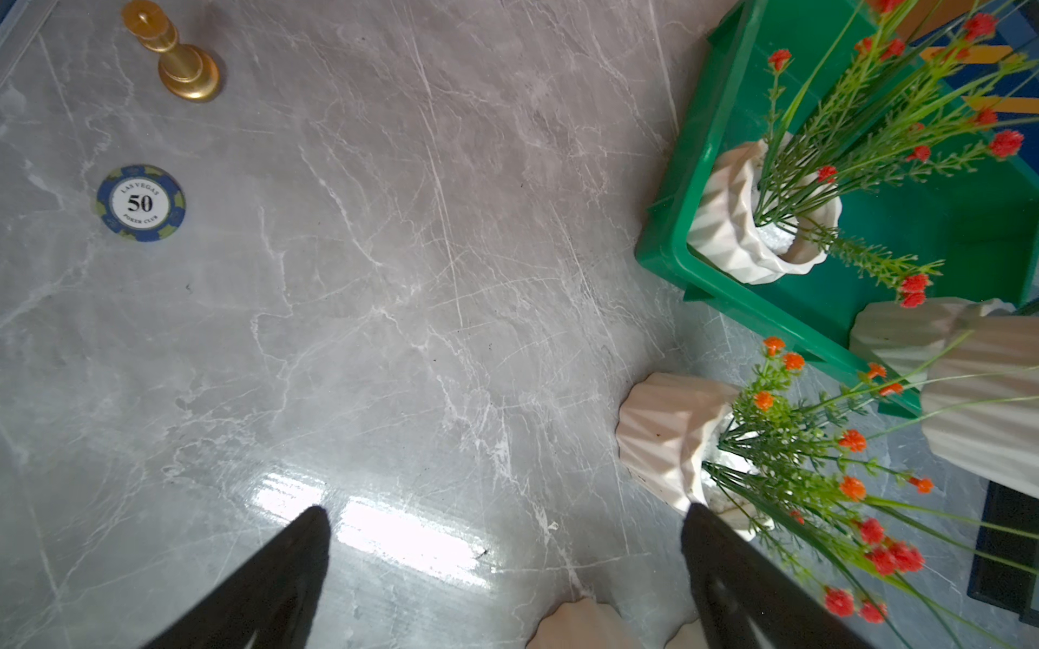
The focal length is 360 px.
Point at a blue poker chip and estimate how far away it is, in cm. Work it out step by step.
Pixel: (138, 192)
Edges: (140, 165), (140, 240)
Apparent size = 240 − 165 = 75 px
True size ≈ 4.0 cm
Distance = focal length × true size / apparent size = 360 × 4.0 / 75 = 19.2 cm
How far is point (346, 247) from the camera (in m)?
0.236
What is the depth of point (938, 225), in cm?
39.1
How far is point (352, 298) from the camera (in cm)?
23.7
